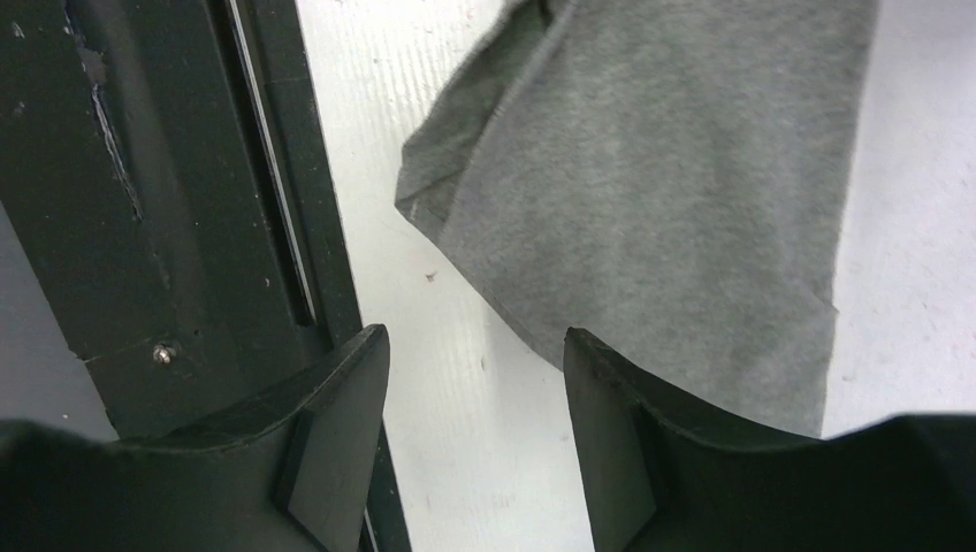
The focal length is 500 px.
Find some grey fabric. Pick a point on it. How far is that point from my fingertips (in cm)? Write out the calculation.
Where the fingertips would meet: pixel (474, 336), depth ≈ 14.9 cm
Grey fabric: pixel (622, 186), depth ≈ 20.5 cm
Ahead = object depth - fingertip depth = 20.5 - 14.9 = 5.6 cm
Right of the fingertips ≈ 5.9 cm
Down from the fingertips ≈ -5.5 cm
Straight-line distance = sqrt(ahead^2 + right^2 + down^2) = sqrt(5.6^2 + 5.9^2 + (-5.5)^2) = 9.8 cm
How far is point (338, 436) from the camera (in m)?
0.095
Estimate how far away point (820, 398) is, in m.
0.228
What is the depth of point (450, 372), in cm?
24.6
